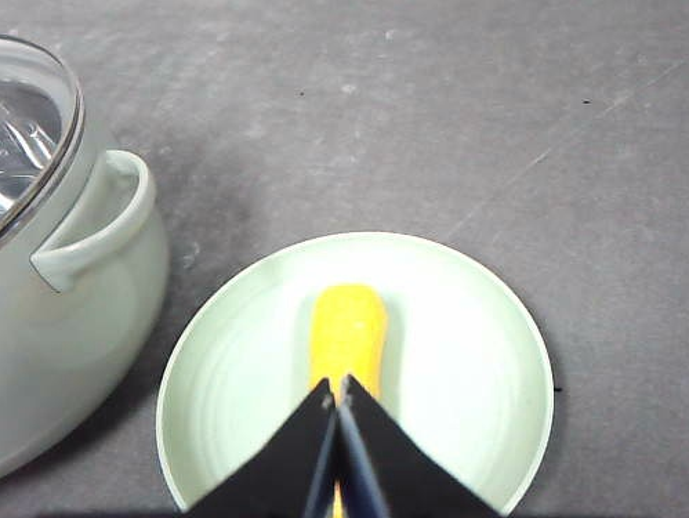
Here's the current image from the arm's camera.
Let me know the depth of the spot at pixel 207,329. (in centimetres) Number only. 35.7
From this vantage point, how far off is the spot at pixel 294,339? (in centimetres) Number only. 36.3
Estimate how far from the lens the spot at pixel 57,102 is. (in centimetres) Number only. 33.8
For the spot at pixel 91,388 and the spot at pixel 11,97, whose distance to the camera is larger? spot at pixel 11,97
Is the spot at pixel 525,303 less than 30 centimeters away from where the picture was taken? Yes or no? no
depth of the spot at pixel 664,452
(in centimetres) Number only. 29.6
